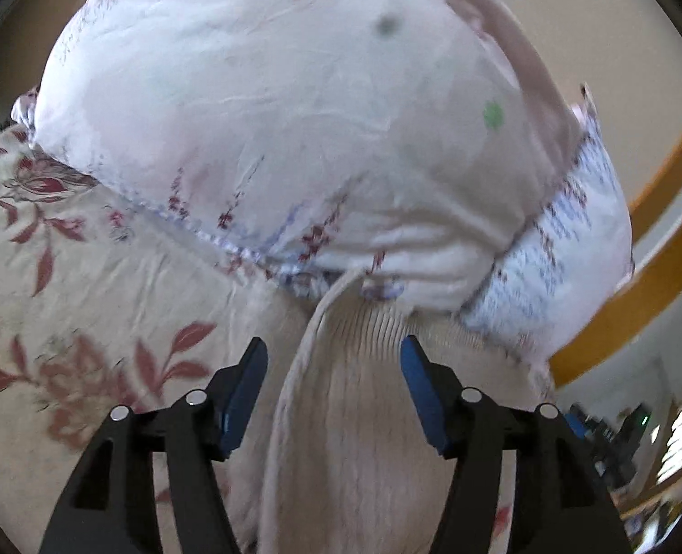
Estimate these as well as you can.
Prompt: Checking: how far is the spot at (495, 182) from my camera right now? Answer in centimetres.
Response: 19.5 centimetres

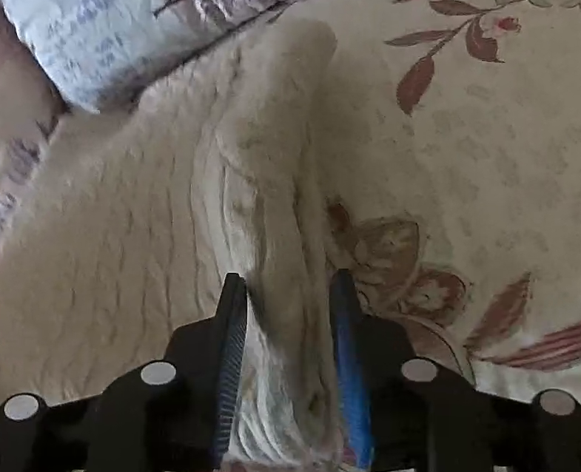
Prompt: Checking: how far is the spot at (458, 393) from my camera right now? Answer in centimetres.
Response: 7.5 centimetres

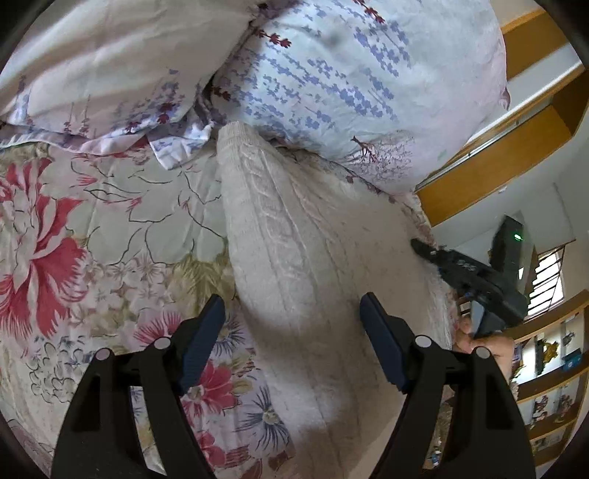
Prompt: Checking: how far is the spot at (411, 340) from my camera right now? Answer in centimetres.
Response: 7.8 centimetres

